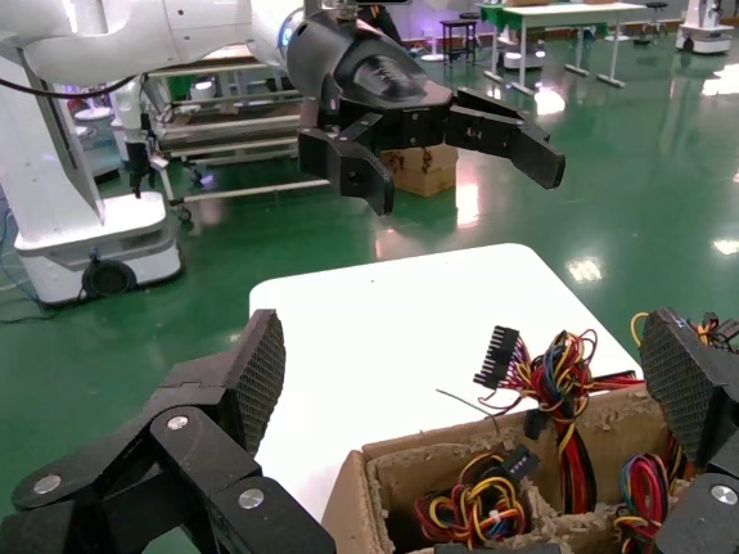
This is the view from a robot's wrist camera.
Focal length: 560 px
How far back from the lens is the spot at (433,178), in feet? 9.7 ft
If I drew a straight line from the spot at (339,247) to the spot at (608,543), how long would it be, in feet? 7.4 ft
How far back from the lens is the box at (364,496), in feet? 1.2 ft
